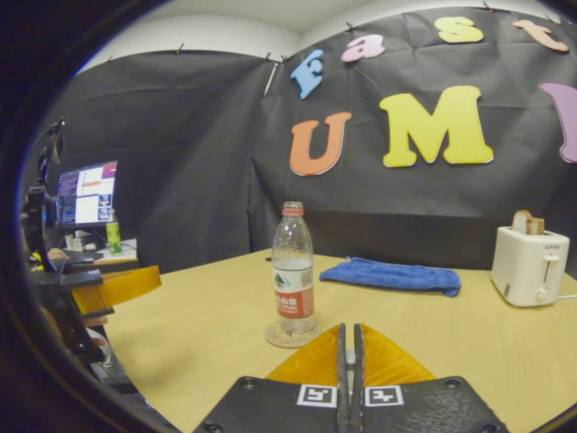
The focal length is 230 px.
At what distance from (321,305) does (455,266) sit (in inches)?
17.27

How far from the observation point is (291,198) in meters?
0.994

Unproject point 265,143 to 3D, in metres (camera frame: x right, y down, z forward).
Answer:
(-0.145, -0.445, 1.161)

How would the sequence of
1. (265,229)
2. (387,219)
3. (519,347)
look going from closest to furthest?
1. (519,347)
2. (387,219)
3. (265,229)

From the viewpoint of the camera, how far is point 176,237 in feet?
3.378

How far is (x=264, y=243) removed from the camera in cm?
114.5

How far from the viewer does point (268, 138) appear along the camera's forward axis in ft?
3.772

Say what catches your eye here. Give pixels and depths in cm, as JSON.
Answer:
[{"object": "red label", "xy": [294, 305], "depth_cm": 31.2}, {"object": "folded blue towel", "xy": [392, 277], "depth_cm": 47.6}, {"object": "round cork coaster", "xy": [284, 335], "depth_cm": 31.4}, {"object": "white two-slot toaster", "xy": [529, 275], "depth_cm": 20.6}]

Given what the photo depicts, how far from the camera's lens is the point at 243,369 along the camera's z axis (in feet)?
0.751

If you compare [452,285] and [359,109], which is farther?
[359,109]

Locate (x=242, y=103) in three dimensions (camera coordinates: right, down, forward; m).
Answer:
(-0.344, -0.790, 1.227)

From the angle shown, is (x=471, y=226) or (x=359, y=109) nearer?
(x=471, y=226)

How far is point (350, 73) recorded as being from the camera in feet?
2.675

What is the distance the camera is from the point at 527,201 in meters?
0.324

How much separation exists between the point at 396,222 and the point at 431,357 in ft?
1.708

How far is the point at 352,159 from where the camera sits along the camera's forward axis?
79.1 centimetres

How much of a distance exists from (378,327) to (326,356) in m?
0.279

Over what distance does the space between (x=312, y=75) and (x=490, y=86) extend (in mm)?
913
